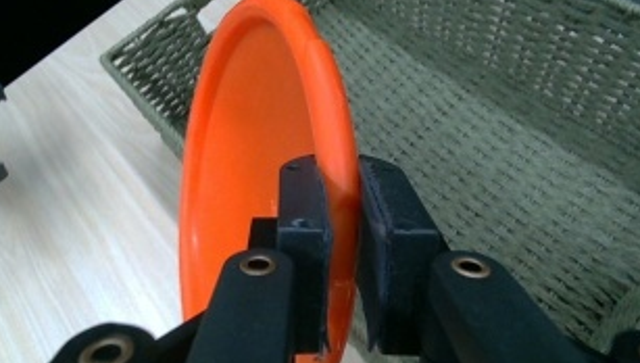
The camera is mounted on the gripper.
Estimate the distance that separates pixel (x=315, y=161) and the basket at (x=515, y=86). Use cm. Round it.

36 cm

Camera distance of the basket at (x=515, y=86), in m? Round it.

0.40 m

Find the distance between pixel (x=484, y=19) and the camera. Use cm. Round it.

38 cm

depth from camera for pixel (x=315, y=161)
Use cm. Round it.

10 cm

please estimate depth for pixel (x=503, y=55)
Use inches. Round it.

15 in

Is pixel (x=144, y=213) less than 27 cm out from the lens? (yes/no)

no

